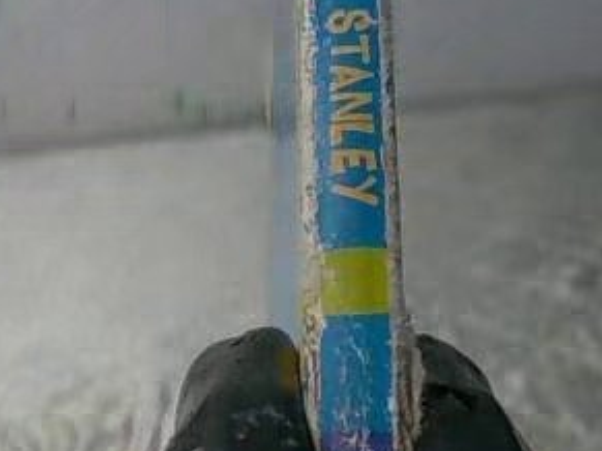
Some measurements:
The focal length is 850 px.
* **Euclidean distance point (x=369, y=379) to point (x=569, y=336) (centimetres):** 73.6
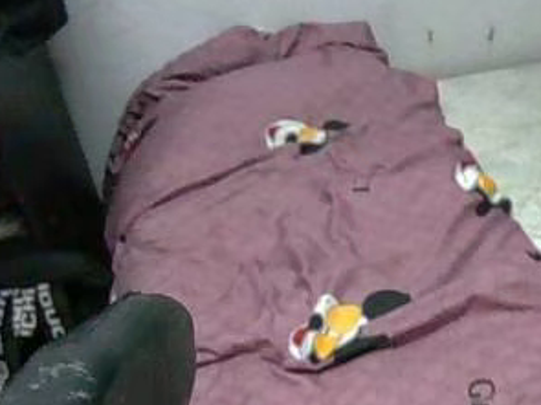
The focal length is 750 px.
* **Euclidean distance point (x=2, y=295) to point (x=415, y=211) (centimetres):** 59.1
